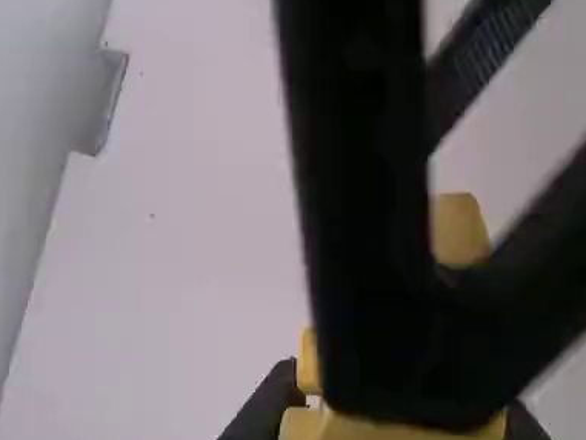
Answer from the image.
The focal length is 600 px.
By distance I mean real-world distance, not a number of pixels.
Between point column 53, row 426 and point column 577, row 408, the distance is 29 cm.
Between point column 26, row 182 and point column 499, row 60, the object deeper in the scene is point column 26, row 182.
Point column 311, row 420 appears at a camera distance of 7 cm.
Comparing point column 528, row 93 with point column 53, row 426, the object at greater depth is point column 53, row 426.
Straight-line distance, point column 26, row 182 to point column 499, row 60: 36 cm.
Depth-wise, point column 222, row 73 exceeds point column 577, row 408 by 12 cm.
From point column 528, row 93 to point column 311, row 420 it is 19 cm.
